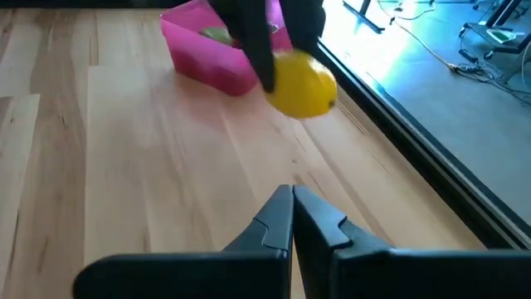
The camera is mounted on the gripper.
Moving the lemon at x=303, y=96 over to the pink basket at x=212, y=62 requires a horizontal shift in the frame to the left.
the depth move for the pink basket at x=212, y=62 to reach the lemon, relative to the camera, is closer
